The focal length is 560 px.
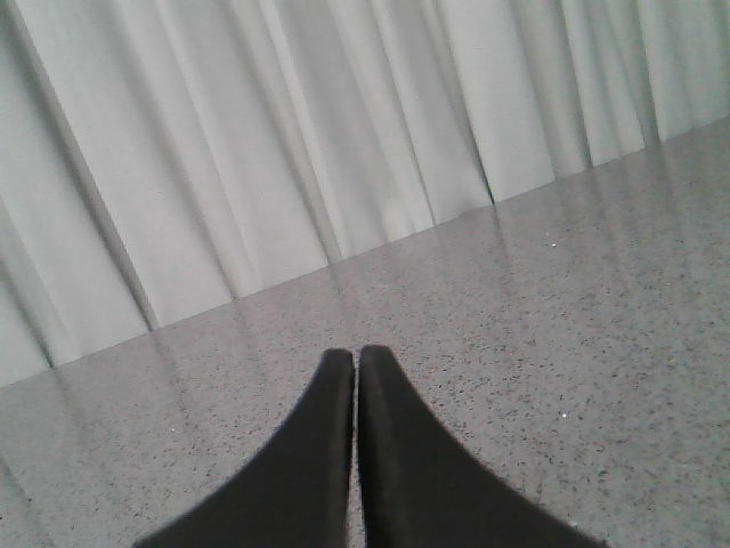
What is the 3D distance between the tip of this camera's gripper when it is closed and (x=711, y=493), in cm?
20.9

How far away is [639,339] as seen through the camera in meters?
0.37

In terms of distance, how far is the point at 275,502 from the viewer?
0.214ft

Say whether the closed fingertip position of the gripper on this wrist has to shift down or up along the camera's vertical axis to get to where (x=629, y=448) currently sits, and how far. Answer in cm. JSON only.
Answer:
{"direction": "down", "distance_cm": 6.8}

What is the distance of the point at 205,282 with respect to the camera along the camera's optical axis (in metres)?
0.78

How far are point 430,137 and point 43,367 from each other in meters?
0.60

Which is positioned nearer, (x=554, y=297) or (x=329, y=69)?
(x=554, y=297)

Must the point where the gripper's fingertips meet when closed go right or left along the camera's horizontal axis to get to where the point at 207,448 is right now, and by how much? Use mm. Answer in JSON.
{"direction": "left", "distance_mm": 105}

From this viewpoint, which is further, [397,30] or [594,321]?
[397,30]

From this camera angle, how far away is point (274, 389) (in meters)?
0.48

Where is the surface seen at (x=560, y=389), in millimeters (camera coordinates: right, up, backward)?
(129, -85, -346)

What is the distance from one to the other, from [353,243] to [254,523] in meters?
0.74

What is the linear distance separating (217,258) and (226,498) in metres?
0.74

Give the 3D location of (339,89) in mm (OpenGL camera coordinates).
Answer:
(-13, 220, -773)

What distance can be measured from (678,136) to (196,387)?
0.78 m

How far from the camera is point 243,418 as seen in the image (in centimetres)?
44.8

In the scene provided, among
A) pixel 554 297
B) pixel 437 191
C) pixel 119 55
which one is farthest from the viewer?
pixel 437 191

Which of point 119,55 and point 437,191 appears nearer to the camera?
point 119,55

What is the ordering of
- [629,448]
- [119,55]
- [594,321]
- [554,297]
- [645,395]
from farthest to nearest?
[119,55] > [554,297] > [594,321] > [645,395] > [629,448]

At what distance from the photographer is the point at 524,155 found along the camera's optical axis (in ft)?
2.67

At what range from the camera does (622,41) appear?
84.3 cm

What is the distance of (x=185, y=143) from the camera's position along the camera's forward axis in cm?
75.5

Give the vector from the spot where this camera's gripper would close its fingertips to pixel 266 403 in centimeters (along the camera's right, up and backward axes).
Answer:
(-6.7, -9.4, -33.9)

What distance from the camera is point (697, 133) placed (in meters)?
0.84

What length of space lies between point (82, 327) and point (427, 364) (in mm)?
522

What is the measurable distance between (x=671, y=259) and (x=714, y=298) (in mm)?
86

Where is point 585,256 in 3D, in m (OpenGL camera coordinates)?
(0.223, -0.006, -0.533)
